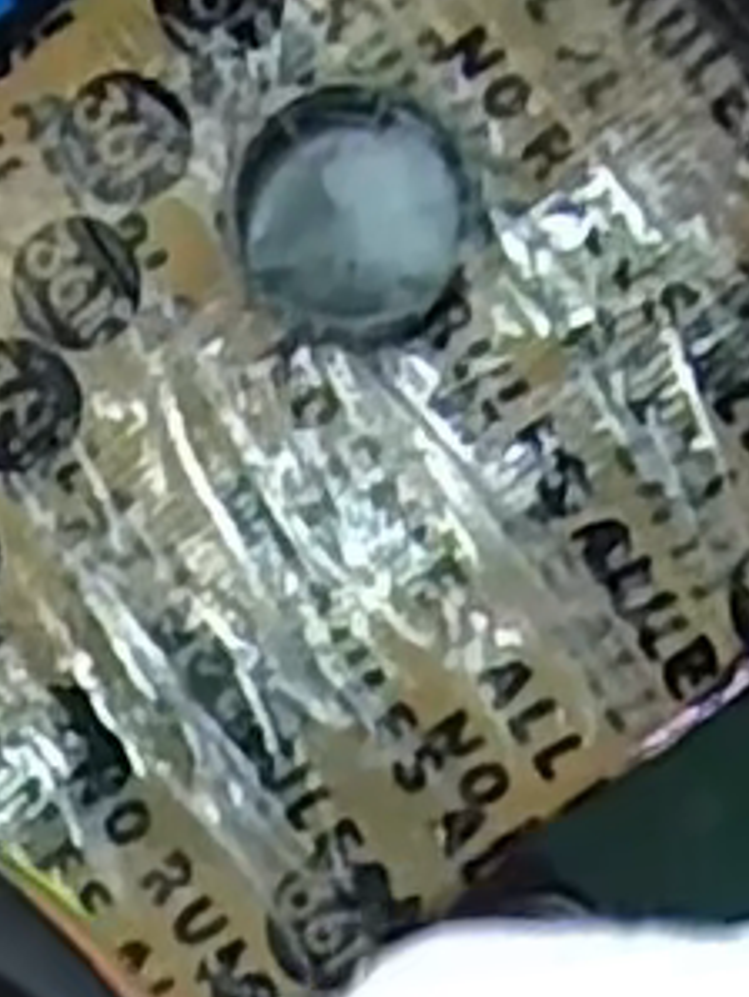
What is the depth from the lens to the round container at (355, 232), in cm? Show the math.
Opposite edges: (355, 86), (355, 349)
Actual size parallel to the image plane: about 6.6 cm
Size in pixels = 349 - 86 = 263 px
Focal length: about 2130 px
Depth = focal length * actual size / size in pixels = 2130 * 6.6 / 263 = 53.5 cm
